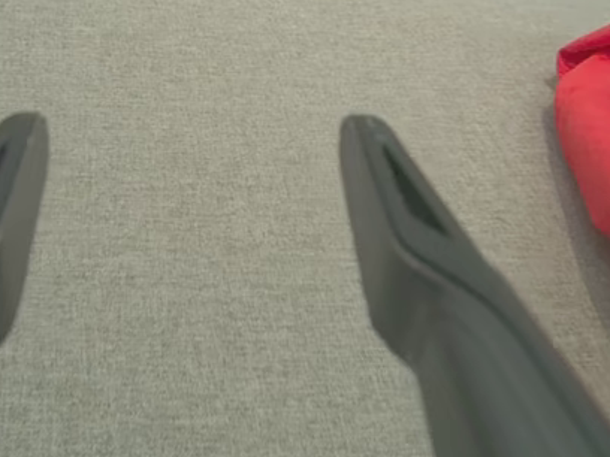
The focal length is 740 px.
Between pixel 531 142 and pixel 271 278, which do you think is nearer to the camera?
pixel 271 278

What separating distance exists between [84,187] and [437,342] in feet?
0.642

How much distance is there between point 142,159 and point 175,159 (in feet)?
0.042

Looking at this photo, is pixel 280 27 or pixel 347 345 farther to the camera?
pixel 280 27

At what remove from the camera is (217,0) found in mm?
373

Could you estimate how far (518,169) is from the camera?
0.324 meters

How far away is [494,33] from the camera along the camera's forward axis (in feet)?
1.349

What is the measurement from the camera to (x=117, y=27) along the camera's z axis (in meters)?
0.328

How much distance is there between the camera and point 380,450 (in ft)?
0.741

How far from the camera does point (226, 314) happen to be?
238 mm

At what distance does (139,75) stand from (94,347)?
5.32 inches

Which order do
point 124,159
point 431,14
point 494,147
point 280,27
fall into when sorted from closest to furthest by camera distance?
point 124,159 < point 494,147 < point 280,27 < point 431,14

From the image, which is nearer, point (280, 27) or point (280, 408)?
point (280, 408)

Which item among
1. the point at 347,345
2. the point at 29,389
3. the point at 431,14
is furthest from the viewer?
the point at 431,14

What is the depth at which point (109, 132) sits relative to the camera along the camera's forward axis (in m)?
0.276

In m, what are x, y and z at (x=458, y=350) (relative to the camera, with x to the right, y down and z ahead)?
(0.015, 0.012, 0.080)

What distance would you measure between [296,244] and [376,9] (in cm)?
19.5

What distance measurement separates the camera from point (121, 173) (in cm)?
26.4

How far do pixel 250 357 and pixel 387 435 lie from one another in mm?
44

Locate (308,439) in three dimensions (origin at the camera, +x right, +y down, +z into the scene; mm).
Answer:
(0, 59, 222)

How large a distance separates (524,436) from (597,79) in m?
0.293

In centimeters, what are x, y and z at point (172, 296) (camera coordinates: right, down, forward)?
(-4.2, 2.2, 23.6)

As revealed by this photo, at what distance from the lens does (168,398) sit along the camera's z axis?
21.6 centimetres
